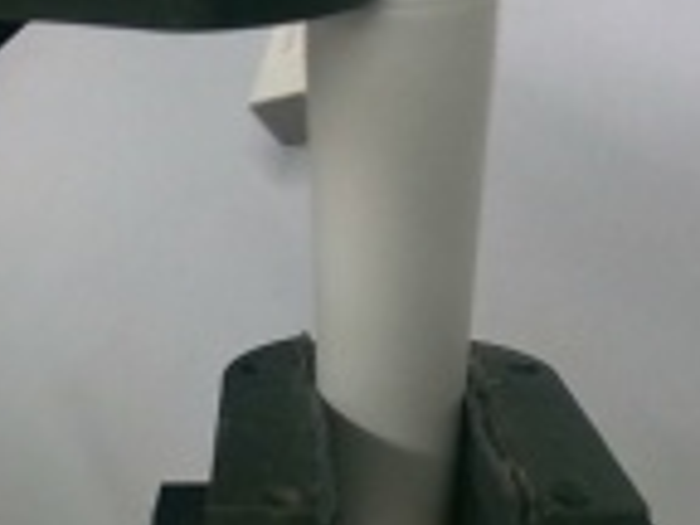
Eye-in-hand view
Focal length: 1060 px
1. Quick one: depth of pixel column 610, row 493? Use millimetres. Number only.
77
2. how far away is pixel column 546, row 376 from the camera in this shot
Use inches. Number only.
3.9
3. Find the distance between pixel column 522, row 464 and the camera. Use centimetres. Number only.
8.1
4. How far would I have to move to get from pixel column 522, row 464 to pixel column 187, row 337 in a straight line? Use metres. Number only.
0.179
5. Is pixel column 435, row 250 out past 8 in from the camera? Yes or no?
no
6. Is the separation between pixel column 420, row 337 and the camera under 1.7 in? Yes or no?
no
